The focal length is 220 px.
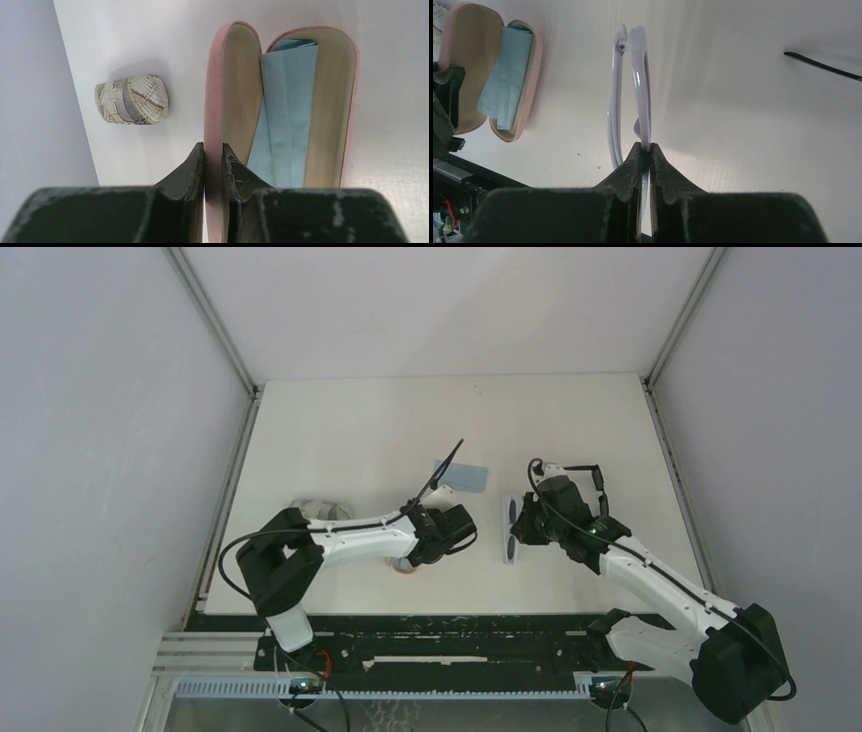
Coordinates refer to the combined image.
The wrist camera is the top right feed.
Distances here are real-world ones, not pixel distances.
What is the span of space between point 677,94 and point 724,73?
5.1 cm

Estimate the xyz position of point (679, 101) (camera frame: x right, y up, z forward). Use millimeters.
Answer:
(32, 22, 229)

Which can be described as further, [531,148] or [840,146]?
[531,148]

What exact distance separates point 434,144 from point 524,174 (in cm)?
15.4

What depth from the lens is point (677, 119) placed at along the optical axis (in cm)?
23.4

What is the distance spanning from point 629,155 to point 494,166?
35.5 cm

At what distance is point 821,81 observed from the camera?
182mm

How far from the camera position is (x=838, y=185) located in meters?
0.19

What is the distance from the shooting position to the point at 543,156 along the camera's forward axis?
1.035ft

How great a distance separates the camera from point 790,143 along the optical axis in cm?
19.8

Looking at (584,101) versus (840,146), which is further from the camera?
(584,101)

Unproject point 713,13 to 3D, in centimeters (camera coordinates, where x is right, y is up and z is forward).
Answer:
(6.1, 10.2, 20.4)

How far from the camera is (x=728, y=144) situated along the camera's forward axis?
0.22 meters

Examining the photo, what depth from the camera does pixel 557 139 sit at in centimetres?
30.0

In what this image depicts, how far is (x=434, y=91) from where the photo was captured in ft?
0.68

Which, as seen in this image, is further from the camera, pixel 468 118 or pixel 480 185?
pixel 480 185

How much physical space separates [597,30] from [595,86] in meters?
0.06

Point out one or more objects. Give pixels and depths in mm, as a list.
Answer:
- sunglasses (640,66): 97 mm
